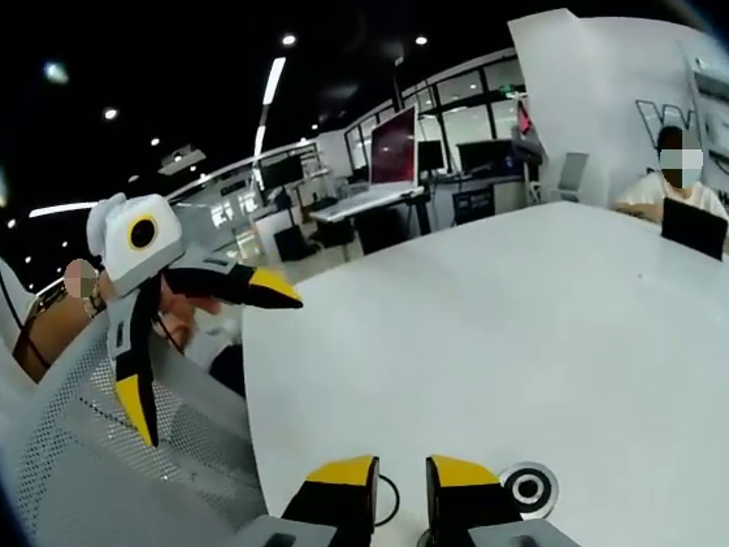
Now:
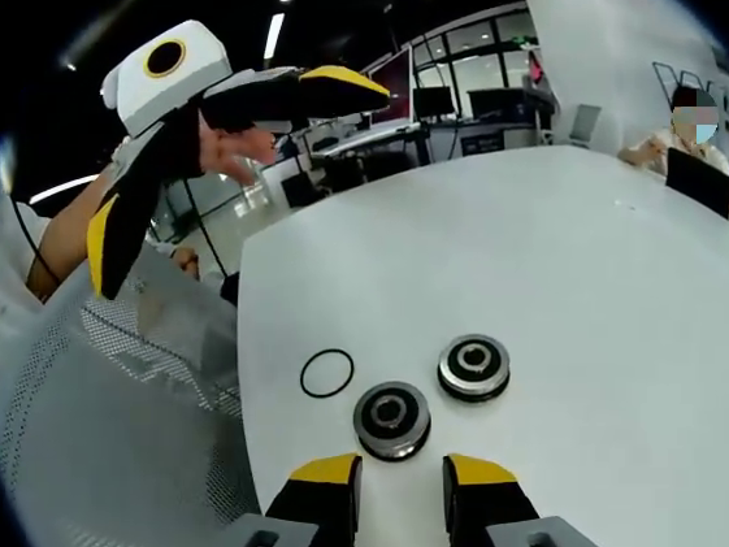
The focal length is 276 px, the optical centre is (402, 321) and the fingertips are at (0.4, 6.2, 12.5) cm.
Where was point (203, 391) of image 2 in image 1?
[208, 478]
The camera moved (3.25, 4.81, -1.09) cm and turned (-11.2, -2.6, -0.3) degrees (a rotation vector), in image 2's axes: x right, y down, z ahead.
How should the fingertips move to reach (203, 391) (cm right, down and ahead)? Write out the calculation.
In image 1: (208, 478)
Lens distortion: too large to triangulate
Estimated depth: about 19.1 cm
Right of the camera: about -17.6 cm
Down from the camera: about 6.2 cm
Offset = (right, down, depth) - fingertips = (-17.6, 6.2, 19.1) - (0.4, 6.2, 12.5) = (-18.0, 0.0, 6.6) cm
Between the fingers? no
